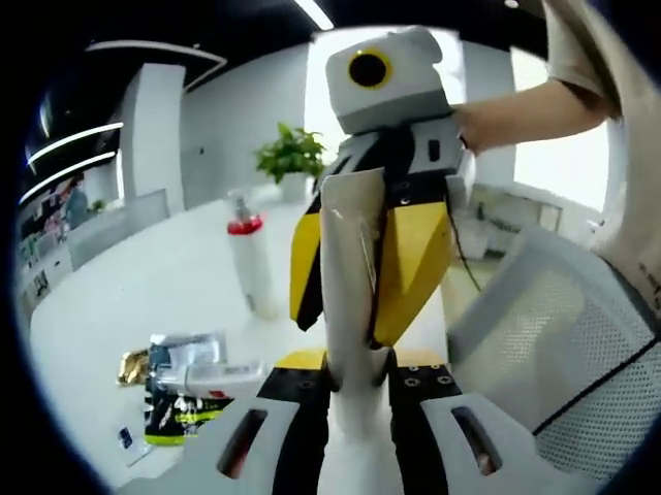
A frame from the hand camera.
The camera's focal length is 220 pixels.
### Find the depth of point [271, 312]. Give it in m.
0.264 metres

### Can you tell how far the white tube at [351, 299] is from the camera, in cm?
7.2 centimetres

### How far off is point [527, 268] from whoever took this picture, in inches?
6.8 inches

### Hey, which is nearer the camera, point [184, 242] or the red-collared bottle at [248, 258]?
the red-collared bottle at [248, 258]

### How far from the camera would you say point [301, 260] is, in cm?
8.8 centimetres

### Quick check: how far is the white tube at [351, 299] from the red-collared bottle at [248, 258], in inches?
7.5 inches

